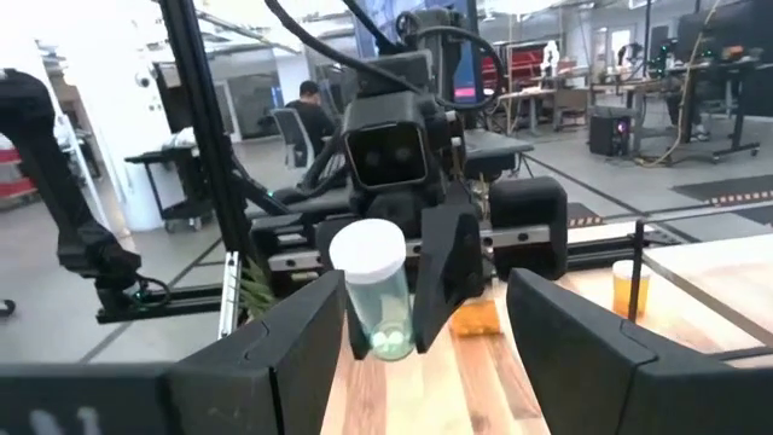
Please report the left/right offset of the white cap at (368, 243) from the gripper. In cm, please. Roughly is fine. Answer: left: 2cm
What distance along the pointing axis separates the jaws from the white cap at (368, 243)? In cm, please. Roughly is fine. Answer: about 3cm
